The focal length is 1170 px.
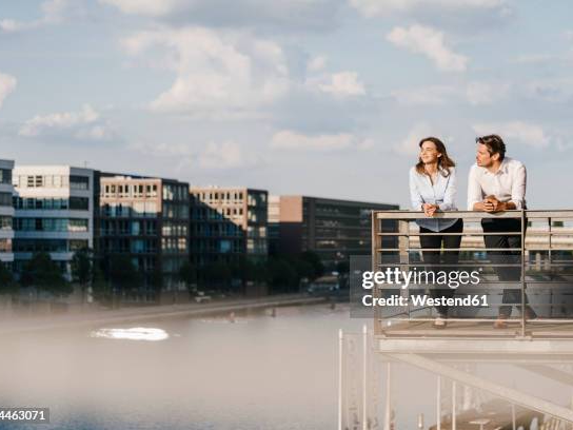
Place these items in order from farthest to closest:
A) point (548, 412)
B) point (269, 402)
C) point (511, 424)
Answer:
point (269, 402) > point (511, 424) > point (548, 412)

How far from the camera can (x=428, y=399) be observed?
6262 cm

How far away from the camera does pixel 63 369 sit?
7957 centimetres

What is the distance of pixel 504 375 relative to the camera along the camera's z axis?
234 ft

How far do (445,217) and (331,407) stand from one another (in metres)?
52.1

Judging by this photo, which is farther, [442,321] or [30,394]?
[30,394]

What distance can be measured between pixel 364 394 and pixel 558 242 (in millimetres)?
7101

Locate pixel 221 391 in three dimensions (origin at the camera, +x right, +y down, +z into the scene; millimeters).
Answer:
(-3724, 10144, 67517)

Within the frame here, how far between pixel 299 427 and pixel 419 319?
4486 cm

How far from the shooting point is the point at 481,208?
407 inches

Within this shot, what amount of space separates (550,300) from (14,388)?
2440 inches

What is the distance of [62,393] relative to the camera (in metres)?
67.8

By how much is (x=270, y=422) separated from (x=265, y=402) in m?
7.14

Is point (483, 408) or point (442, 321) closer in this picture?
point (442, 321)

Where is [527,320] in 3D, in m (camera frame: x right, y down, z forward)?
(2.02, 0.89, 9.83)

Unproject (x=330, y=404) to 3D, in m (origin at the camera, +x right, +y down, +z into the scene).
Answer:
(2.32, 10.06, 62.43)

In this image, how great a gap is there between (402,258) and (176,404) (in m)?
53.5

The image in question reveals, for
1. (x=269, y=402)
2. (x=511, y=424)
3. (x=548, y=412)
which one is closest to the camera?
(x=548, y=412)

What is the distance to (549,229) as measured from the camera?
409 inches

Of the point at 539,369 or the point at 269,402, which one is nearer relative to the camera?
the point at 539,369

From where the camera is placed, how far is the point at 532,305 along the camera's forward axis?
10.2 metres

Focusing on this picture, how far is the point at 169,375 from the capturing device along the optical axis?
77536 mm

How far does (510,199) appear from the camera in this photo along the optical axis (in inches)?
415
